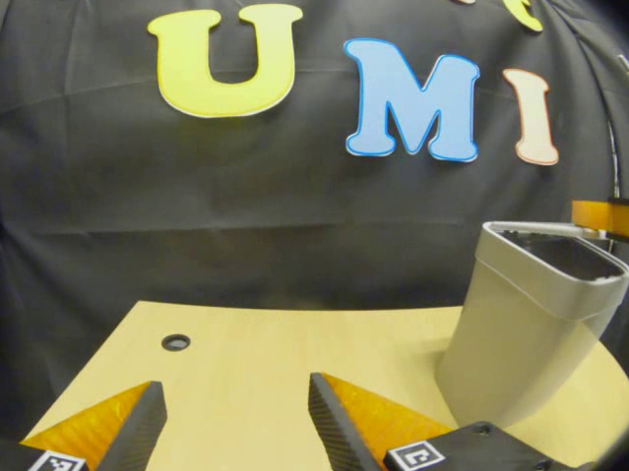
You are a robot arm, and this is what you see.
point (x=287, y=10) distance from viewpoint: 59.8 cm.
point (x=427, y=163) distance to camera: 77.0 cm.
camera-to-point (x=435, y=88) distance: 71.8 cm.
